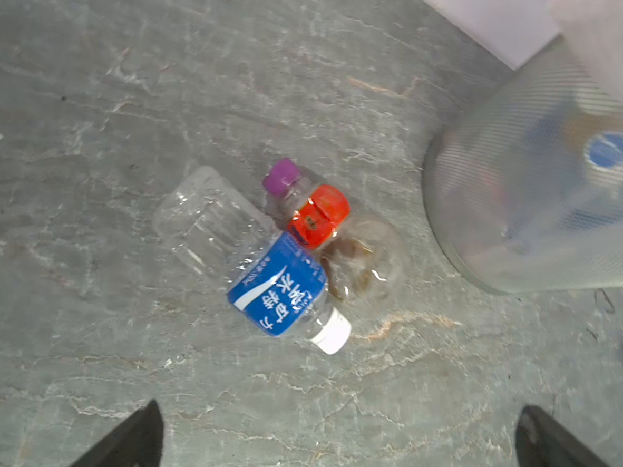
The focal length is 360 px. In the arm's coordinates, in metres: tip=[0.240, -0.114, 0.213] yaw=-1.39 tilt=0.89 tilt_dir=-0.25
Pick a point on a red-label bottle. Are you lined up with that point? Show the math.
Red-label bottle: pixel (318, 215)
Going straight down, the gripper lands at: (199, 382)
Gap right in the image ~ 0.073 m
Gap up in the image ~ 0.121 m
Image right, in the arm's axes = (cos(yaw), sin(yaw)) = (cos(-1.39), sin(-1.39)) = (0.180, -0.984)
Image up, in the arm's axes = (-sin(yaw), cos(yaw)) = (0.984, 0.180)
Move = gap right * image right + gap up * image up = 0.073 * (0.180, -0.984) + 0.121 * (0.984, 0.180) = (0.132, -0.050) m
New position = tip + move = (0.240, -0.114) + (0.132, -0.050) = (0.372, -0.164) m
Length of the move = sqrt(0.132**2 + (-0.050)**2) = 0.141 m
Lined up (within 0.02 m)? 0.141 >= 0.02, so no
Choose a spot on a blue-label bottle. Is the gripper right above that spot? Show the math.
Blue-label bottle: pixel (271, 289)
Going straight down, the gripper lands at: (199, 382)
Gap right in the image ~ 0.032 m
Gap up in the image ~ 0.059 m
Image right, in the arm's axes = (cos(yaw), sin(yaw)) = (cos(-1.39), sin(-1.39)) = (0.180, -0.984)
Image up, in the arm's axes = (-sin(yaw), cos(yaw)) = (0.984, 0.180)
Move = gap right * image right + gap up * image up = 0.032 * (0.180, -0.984) + 0.059 * (0.984, 0.180) = (0.064, -0.021) m
New position = tip + move = (0.240, -0.114) + (0.064, -0.021) = (0.304, -0.135) m
Length of the move = sqrt(0.064**2 + (-0.021)**2) = 0.067 m
Lined up (within 0.02 m)? 0.067 >= 0.02, so no
